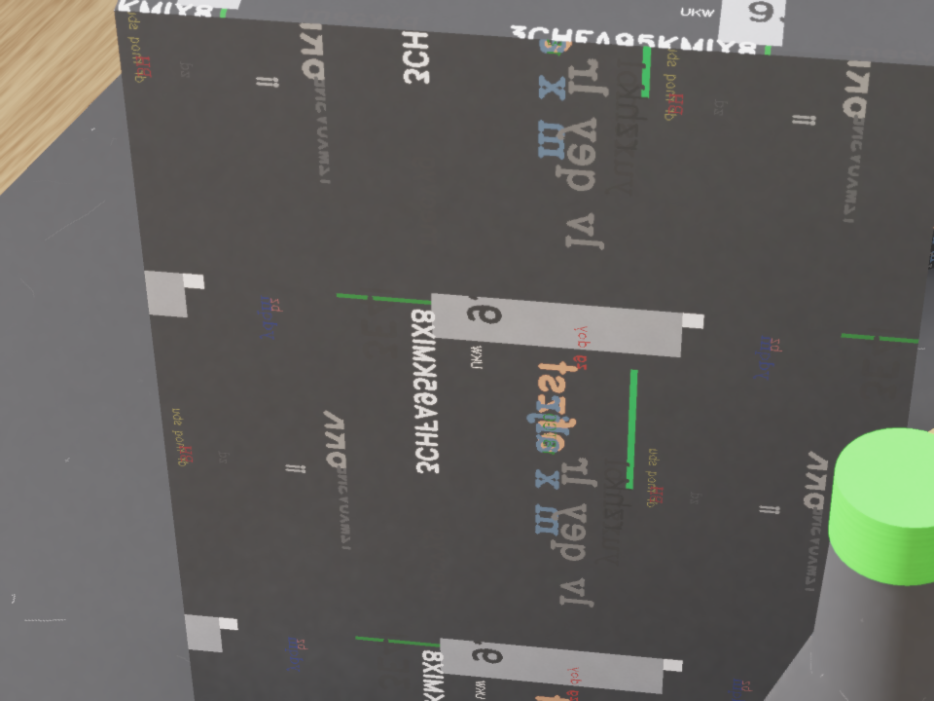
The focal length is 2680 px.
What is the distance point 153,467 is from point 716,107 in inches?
13.08

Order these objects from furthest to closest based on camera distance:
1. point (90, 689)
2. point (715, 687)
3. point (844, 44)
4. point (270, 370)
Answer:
point (90, 689) → point (715, 687) → point (270, 370) → point (844, 44)

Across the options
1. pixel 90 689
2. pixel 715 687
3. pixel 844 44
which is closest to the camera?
pixel 844 44

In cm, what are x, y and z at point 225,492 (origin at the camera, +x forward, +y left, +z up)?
(73.4, 6.6, -3.9)

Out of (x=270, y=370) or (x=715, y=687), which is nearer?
(x=270, y=370)

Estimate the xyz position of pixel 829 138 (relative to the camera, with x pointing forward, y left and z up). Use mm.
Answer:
(629, -85, 50)

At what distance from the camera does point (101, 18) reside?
2.787 metres

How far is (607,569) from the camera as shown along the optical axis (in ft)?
2.408

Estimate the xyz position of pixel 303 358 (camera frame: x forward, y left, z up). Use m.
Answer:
(0.698, 0.043, -0.002)

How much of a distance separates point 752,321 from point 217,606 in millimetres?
190

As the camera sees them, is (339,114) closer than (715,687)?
Yes

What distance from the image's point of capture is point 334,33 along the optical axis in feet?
2.063

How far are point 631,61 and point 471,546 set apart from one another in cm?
16.9

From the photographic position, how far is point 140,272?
978 millimetres

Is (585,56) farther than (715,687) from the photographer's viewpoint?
No

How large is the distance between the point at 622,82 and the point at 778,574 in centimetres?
16.6

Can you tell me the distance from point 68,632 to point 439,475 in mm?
181

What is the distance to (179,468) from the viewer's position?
0.731 metres

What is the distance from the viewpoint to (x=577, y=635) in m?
0.753

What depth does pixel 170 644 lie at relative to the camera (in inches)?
33.08

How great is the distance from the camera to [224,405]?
28.07 inches

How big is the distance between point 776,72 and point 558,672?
0.217 metres

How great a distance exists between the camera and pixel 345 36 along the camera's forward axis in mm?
629
